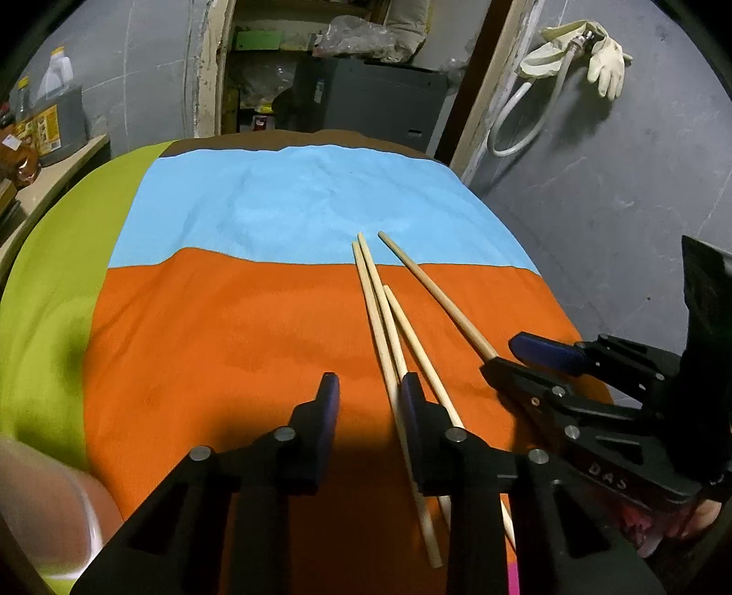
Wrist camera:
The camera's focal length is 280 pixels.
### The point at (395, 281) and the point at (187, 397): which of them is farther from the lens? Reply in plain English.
The point at (395, 281) is more distant.

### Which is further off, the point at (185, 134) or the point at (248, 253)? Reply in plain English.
It's the point at (185, 134).

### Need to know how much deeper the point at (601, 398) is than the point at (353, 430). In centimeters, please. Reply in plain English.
Just about 4.0 cm.

